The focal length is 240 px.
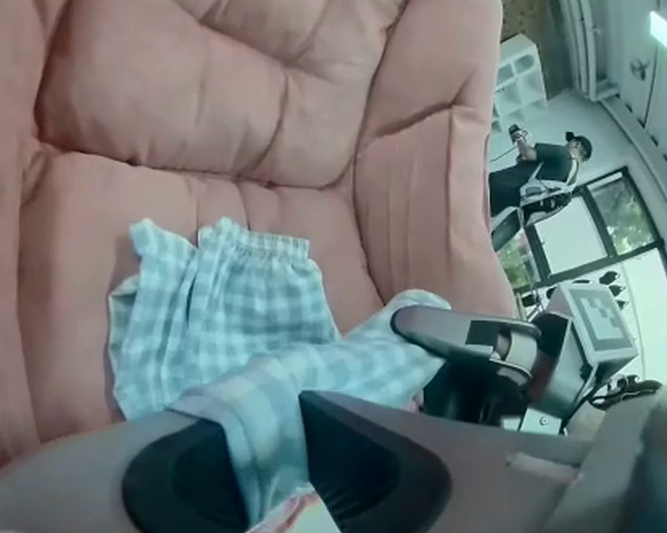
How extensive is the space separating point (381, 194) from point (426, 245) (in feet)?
0.287

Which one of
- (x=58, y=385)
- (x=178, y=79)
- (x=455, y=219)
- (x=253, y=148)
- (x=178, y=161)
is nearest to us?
(x=58, y=385)

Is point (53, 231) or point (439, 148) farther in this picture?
point (439, 148)

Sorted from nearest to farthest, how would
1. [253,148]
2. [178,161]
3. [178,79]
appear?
[178,79] < [178,161] < [253,148]

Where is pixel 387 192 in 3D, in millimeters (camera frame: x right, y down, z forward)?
(71, -95, 313)

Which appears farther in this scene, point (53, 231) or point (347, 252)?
point (347, 252)

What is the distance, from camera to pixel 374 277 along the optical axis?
1.068 feet

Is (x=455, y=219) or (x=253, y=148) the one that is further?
(x=455, y=219)

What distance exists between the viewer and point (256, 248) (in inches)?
8.10

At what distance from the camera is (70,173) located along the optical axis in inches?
3.69

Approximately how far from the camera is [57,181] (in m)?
0.084

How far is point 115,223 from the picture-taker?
11.6cm

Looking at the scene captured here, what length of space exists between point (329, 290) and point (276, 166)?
0.532 feet

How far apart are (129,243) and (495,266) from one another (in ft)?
1.270

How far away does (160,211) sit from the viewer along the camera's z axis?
15.4 centimetres

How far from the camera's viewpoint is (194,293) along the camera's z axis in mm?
154

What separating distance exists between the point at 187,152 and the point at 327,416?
23.4cm

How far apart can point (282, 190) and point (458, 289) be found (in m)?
0.241

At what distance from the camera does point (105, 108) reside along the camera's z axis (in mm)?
108

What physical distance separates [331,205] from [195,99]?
20.4cm

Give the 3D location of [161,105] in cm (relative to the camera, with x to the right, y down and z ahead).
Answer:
(-13.2, -13.7, 14.5)

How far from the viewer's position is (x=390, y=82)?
0.283 m

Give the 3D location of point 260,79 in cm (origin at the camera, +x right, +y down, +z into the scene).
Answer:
(-6.4, -19.2, 20.3)
